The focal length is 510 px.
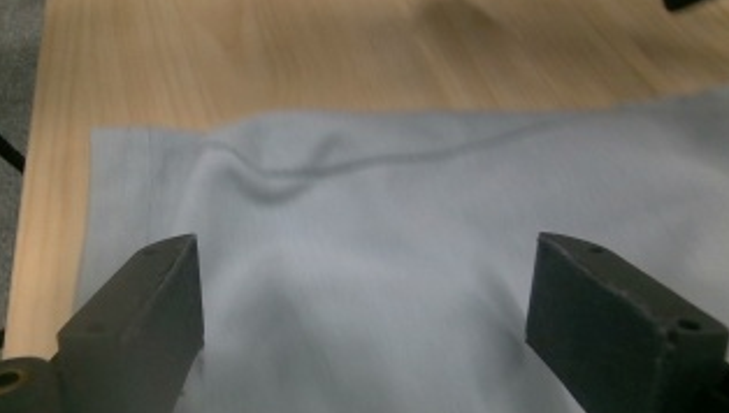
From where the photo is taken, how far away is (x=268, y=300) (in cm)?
12.2

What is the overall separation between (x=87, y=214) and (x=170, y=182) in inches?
0.99

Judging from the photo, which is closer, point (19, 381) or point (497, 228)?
point (19, 381)

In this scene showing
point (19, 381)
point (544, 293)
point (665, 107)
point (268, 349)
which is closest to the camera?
point (19, 381)

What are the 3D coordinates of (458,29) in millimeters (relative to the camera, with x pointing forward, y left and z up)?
(183, -32, 62)

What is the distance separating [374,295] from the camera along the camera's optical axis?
0.403 feet

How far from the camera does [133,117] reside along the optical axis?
0.160m

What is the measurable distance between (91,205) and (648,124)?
16.3 centimetres

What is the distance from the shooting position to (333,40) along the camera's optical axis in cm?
18.1

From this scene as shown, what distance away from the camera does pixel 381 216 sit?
136mm

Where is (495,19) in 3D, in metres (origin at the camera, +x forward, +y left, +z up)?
(0.185, -0.046, 0.066)

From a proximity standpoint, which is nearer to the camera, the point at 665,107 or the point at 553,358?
the point at 553,358

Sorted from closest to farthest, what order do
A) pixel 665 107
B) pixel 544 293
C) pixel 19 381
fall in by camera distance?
pixel 19 381 < pixel 544 293 < pixel 665 107

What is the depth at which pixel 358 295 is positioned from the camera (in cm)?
12.3

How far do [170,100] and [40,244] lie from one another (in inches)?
2.42

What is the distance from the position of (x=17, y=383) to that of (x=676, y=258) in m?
0.137

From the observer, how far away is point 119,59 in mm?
177

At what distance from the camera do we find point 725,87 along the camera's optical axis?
0.163m

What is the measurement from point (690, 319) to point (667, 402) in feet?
0.036

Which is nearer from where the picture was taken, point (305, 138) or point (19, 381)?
point (19, 381)

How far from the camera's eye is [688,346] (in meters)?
0.065

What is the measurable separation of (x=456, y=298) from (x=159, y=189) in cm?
8.9

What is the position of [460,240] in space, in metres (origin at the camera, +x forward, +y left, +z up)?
(0.131, -0.024, -0.009)
